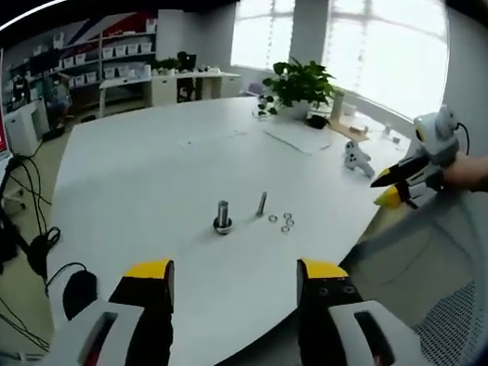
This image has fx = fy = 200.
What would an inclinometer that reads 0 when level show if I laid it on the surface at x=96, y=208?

0°

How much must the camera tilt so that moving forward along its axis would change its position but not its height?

36°

